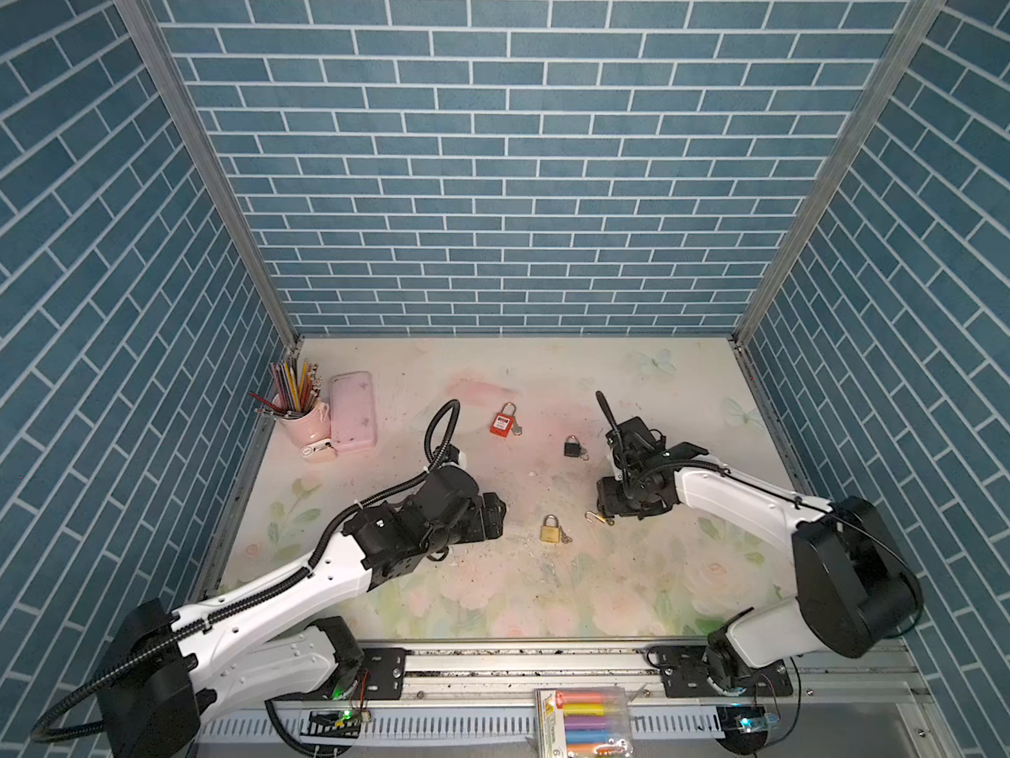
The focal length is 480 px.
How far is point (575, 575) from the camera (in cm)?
83.9
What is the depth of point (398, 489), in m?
0.60
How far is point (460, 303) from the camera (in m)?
1.21
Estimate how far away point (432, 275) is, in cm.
114.0
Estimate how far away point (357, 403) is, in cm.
107.1
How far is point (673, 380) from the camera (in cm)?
115.4
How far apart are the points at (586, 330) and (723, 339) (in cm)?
36.2
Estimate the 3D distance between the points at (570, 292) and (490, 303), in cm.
20.1
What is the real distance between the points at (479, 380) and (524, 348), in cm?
16.0
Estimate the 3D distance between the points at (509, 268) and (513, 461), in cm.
44.3
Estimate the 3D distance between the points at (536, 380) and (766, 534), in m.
0.68
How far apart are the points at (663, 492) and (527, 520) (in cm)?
32.4
